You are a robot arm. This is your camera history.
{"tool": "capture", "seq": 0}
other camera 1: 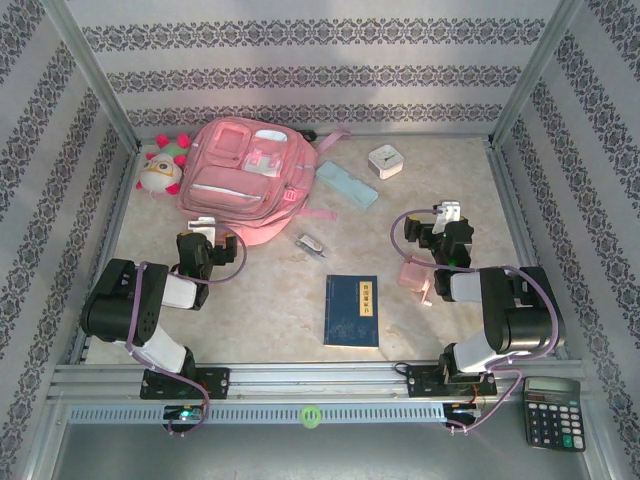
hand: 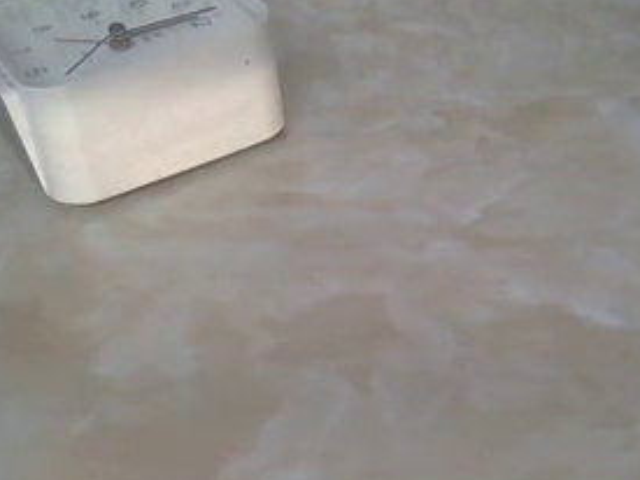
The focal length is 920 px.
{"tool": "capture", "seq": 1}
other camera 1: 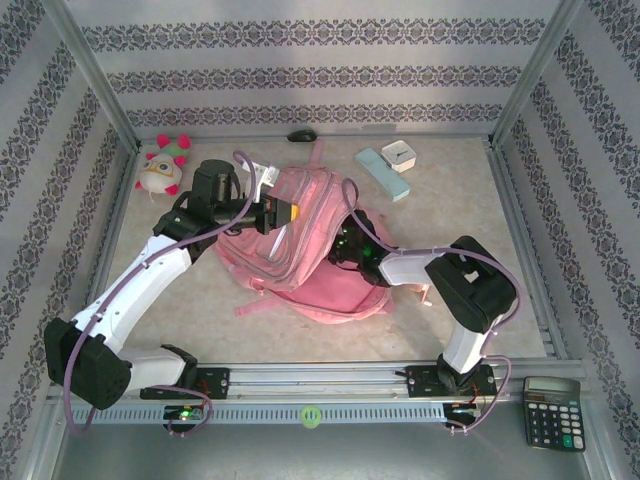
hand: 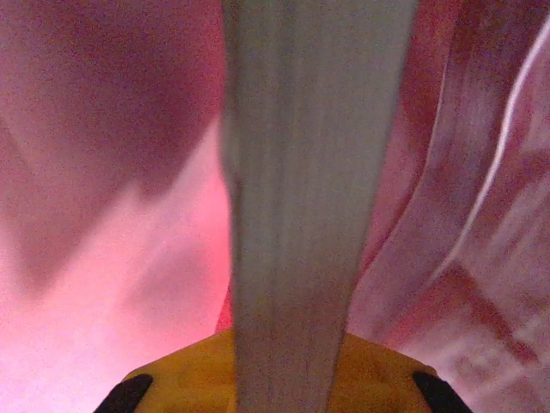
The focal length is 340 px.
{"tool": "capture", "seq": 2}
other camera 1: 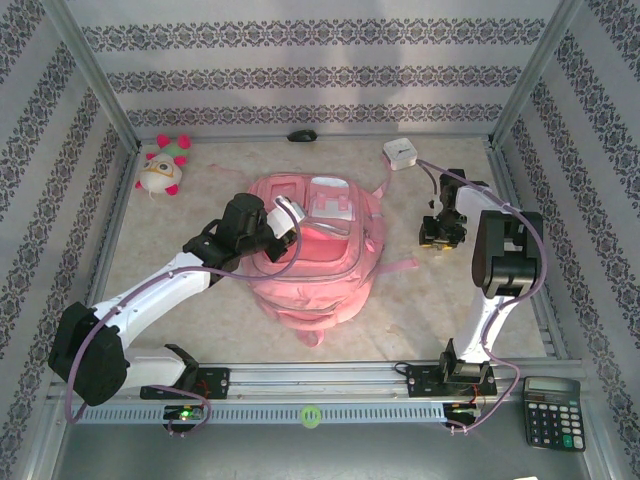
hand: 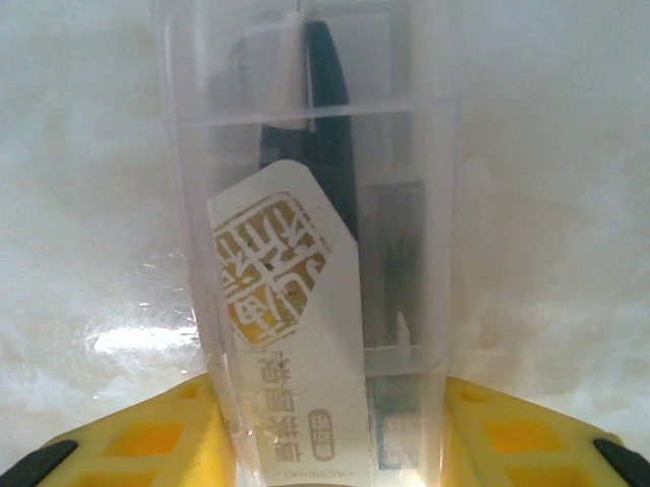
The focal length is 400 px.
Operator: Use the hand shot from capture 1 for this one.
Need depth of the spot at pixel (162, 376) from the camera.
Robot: Approx. 63 mm.
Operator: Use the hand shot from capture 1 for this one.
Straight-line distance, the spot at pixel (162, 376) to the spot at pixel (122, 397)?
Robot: Approx. 8 mm.
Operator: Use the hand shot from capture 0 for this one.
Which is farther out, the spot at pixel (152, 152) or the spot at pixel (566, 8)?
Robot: The spot at pixel (566, 8).
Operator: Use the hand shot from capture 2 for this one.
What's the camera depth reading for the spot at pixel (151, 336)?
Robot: Approx. 93 mm.
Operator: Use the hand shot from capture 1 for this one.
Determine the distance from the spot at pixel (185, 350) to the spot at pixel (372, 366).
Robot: Approx. 39 mm.
